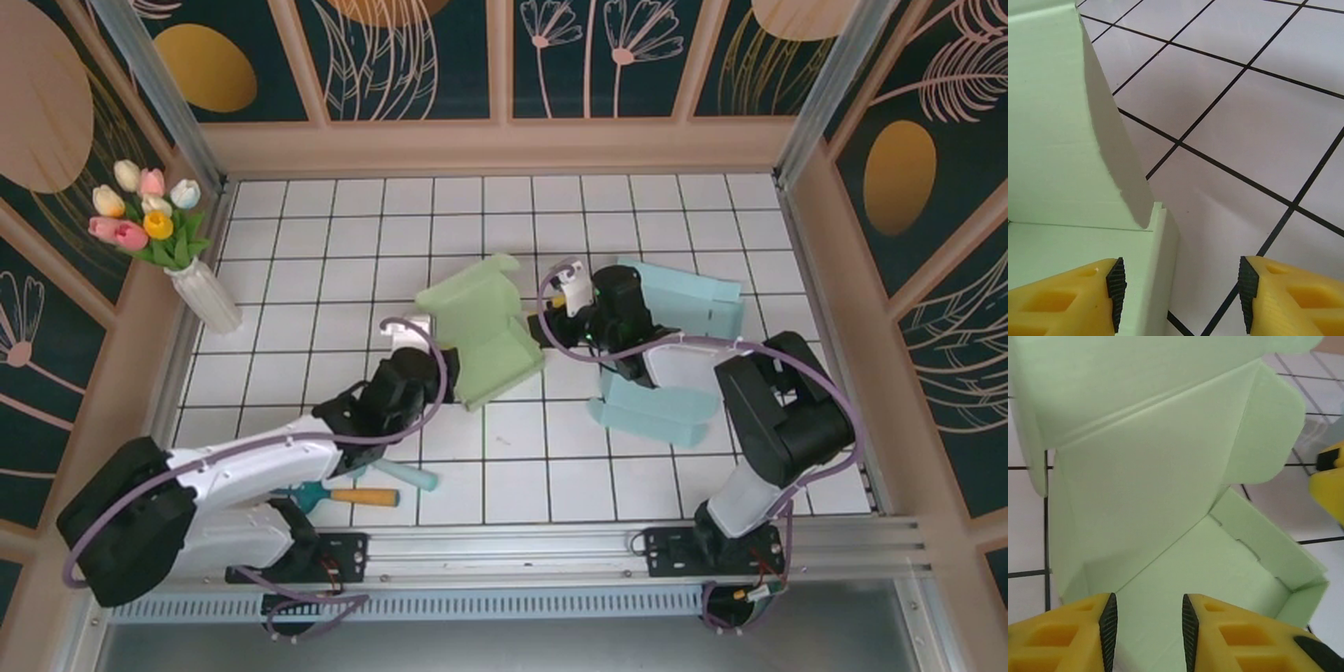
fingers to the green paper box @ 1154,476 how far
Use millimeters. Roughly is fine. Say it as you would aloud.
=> sixty-seven millimetres
